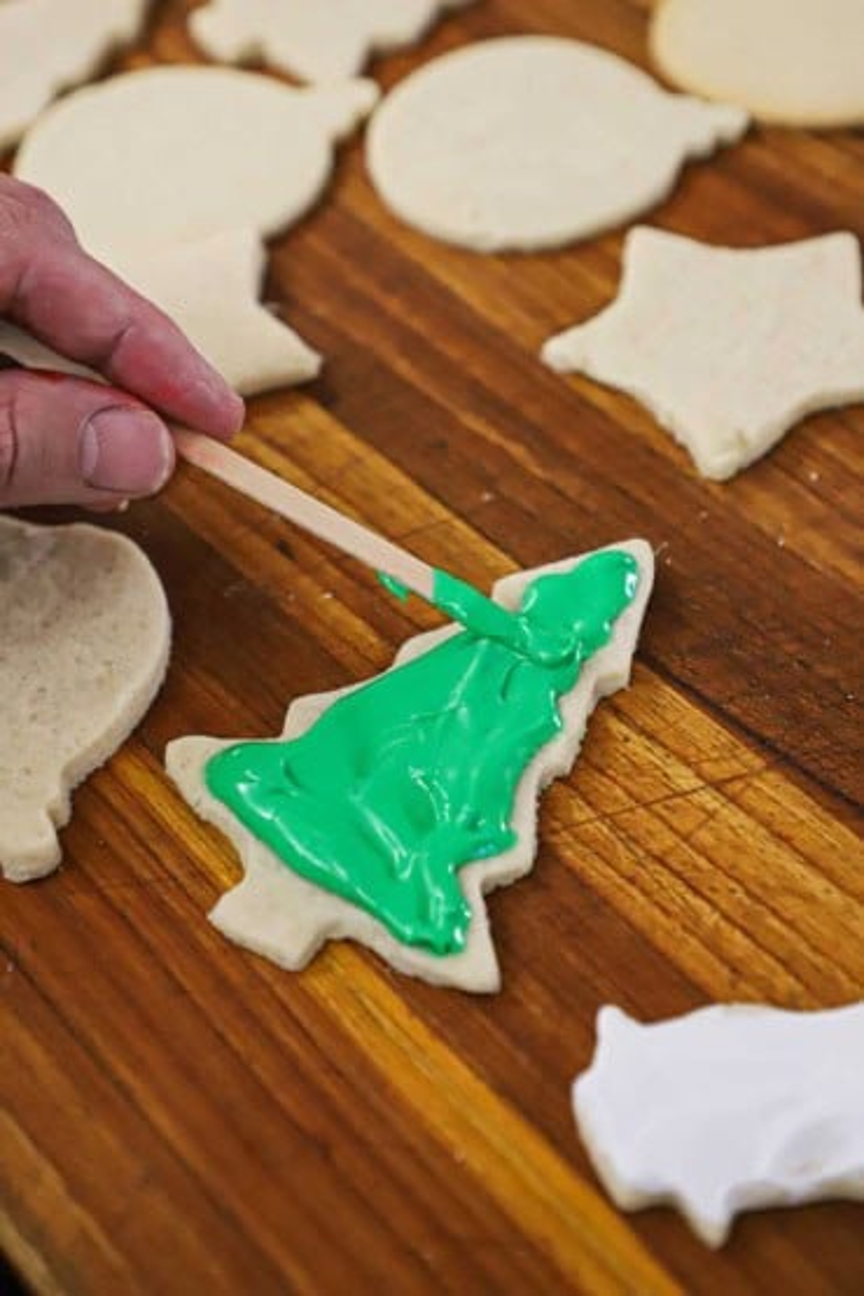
The thin wooden stick at (x=307, y=512) to the round cookie at (x=535, y=141), how far?
Answer: approximately 14.1 cm
Would you say the round cookie at (x=535, y=141) is behind the thin wooden stick at (x=307, y=512), depth-wise, from the camera's view? Return a boolean.
Answer: true
Depth estimate for the spot at (x=559, y=82), please.
Answer: approximately 59.0 cm
